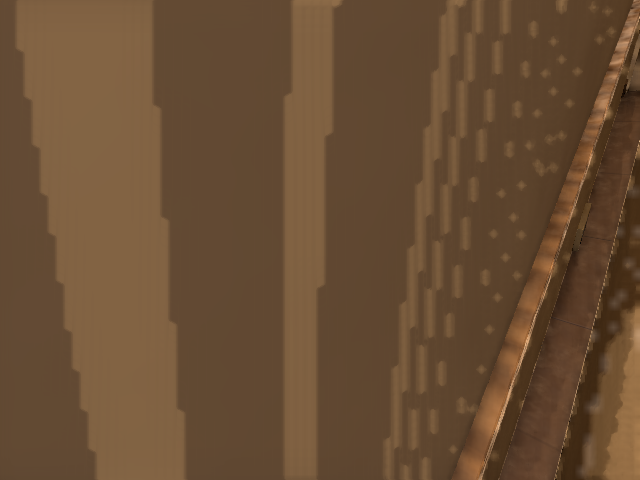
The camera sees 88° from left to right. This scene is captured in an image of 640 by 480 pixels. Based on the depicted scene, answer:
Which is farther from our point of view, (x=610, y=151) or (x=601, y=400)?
(x=610, y=151)

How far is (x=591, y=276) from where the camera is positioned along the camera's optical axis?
4.080ft

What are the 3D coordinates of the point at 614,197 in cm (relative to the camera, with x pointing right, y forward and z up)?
(127.5, 143.4, 18.4)

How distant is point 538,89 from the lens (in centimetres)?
23.0

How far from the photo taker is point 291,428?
9.1 cm

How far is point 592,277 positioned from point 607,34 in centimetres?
104.1

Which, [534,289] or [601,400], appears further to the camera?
[601,400]

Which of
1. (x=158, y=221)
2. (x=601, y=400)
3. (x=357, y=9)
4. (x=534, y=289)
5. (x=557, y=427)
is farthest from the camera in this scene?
(x=557, y=427)

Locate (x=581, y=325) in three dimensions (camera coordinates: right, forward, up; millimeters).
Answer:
(904, 1144, -295)

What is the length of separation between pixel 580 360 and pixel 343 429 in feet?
4.32

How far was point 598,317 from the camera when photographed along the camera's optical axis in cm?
103.2

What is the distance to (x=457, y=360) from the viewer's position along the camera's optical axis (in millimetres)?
226

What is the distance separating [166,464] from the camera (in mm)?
62

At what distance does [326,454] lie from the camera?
0.362ft

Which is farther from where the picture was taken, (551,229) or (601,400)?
(601,400)

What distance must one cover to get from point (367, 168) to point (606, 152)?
6.883 ft

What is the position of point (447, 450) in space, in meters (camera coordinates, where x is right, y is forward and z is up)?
(0.104, 0.270, -0.172)

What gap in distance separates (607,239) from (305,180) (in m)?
1.69

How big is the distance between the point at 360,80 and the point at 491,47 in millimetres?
100

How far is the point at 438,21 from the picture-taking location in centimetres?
10.3

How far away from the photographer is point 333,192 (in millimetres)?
82

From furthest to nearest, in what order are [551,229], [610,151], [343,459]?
[610,151] → [551,229] → [343,459]

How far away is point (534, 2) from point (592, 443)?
623 mm
